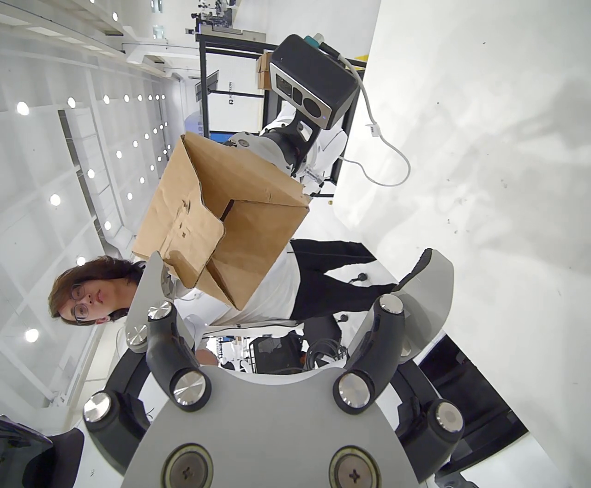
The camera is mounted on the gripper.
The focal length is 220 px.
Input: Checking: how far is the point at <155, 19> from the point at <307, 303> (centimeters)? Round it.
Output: 592 cm
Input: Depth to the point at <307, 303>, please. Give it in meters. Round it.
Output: 0.90 m
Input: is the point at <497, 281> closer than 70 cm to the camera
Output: Yes
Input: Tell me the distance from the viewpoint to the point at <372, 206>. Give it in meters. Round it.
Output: 0.54 m
